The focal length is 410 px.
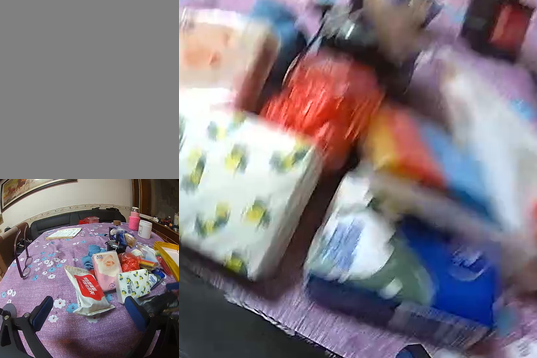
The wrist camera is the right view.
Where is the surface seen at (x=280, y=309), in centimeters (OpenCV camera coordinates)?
(-2.8, 4.9, 14.5)

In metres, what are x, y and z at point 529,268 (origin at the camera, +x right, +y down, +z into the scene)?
(0.073, 0.034, 0.156)

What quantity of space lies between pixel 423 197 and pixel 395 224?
0.056 ft

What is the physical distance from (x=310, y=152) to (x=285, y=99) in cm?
4.7

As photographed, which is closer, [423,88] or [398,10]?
[398,10]

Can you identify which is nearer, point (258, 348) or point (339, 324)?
point (258, 348)

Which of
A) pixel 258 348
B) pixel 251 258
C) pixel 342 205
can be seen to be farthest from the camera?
pixel 342 205

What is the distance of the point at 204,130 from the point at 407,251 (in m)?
0.087

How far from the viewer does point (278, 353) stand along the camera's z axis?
104 millimetres

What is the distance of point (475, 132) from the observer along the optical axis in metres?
0.167

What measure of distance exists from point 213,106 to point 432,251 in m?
0.112

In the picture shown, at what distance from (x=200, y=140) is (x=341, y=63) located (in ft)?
0.252

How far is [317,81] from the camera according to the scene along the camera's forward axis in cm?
17.5

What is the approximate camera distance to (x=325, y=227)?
0.148 meters

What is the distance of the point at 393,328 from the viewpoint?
0.478 ft

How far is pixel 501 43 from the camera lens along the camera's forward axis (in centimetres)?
31.6

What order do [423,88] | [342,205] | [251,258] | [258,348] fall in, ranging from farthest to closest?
[423,88] → [342,205] → [251,258] → [258,348]

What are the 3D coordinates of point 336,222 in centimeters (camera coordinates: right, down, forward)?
(-0.8, 1.6, 14.9)

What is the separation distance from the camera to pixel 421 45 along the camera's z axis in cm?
18.3

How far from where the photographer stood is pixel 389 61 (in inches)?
8.30

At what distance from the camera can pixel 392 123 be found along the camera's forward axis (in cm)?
17.5

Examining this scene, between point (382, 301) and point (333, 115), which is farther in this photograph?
point (333, 115)

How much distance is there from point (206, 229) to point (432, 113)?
166mm
